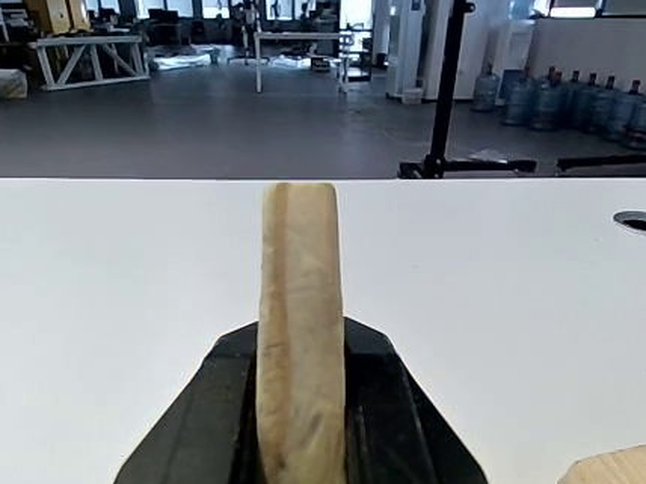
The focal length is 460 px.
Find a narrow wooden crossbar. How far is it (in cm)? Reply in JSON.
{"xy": [299, 263], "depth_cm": 7.1}
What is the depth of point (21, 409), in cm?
19.1
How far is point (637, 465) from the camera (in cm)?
14.5
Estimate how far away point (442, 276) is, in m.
0.29
